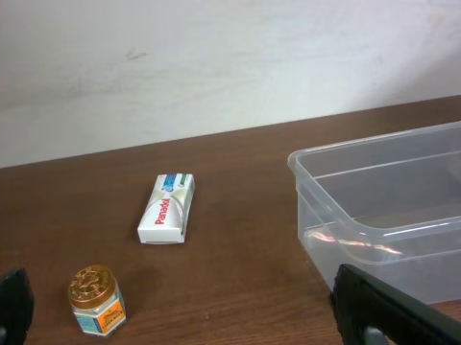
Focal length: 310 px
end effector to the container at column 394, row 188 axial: 227 mm
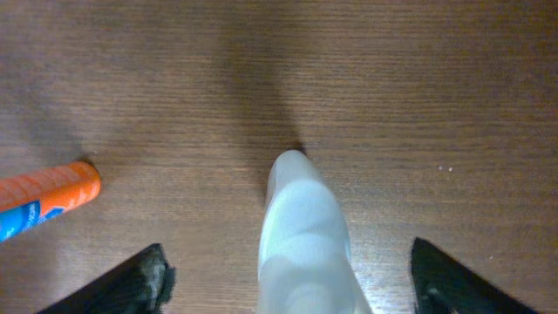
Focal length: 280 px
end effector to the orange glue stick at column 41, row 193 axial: 49 mm
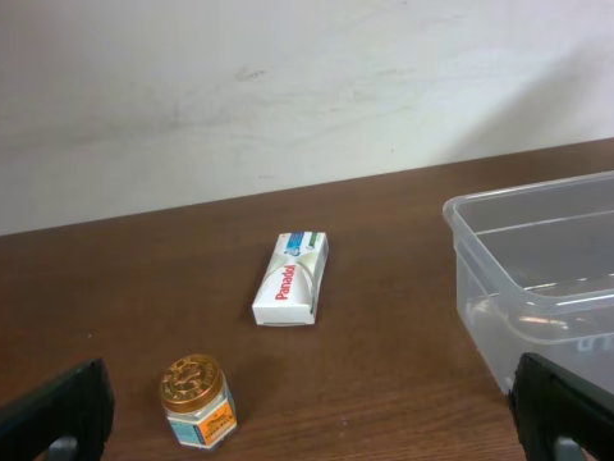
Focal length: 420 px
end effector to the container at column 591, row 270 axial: 227 mm
